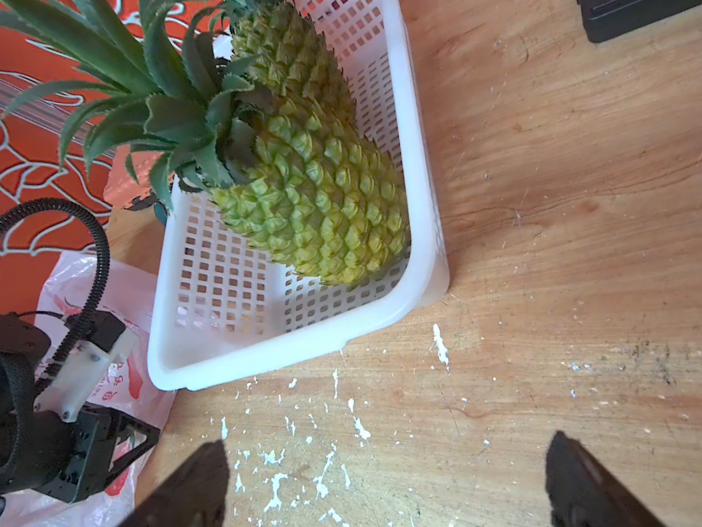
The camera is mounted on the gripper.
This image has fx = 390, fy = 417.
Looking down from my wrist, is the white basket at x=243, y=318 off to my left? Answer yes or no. yes
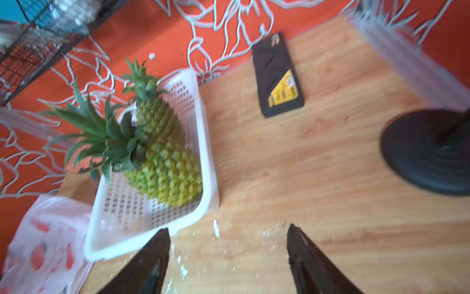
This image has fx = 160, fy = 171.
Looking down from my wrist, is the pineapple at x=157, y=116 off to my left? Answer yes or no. yes
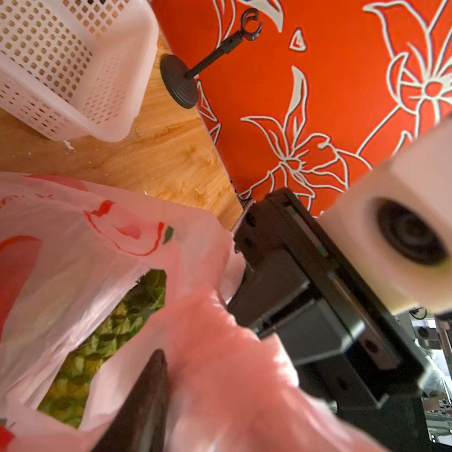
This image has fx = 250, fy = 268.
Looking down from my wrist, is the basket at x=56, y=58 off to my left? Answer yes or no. yes
